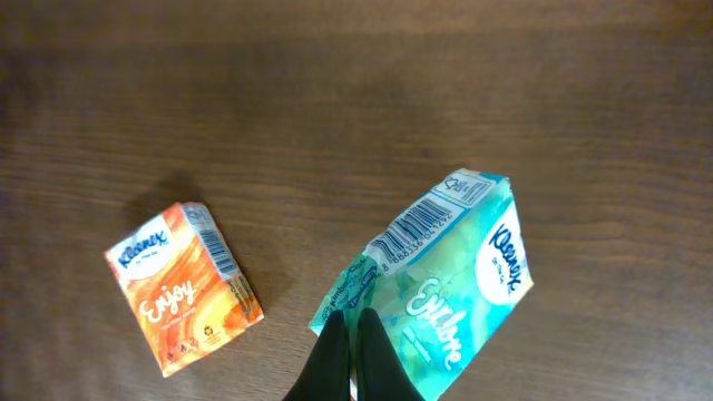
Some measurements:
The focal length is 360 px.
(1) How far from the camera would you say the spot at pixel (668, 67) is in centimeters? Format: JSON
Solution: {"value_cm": 15.6}
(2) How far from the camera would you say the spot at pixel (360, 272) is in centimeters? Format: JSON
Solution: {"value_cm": 10.4}
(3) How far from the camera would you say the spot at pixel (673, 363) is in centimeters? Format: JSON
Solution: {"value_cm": 15.5}
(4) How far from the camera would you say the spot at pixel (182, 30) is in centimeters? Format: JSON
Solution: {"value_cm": 21.3}
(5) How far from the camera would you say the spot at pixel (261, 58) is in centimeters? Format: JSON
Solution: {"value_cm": 20.1}
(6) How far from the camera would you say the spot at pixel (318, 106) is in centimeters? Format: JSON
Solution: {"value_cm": 19.3}
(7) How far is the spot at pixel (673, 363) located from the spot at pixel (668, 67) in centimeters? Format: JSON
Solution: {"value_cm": 12.8}
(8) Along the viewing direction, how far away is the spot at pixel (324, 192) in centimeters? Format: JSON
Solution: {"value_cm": 19.2}
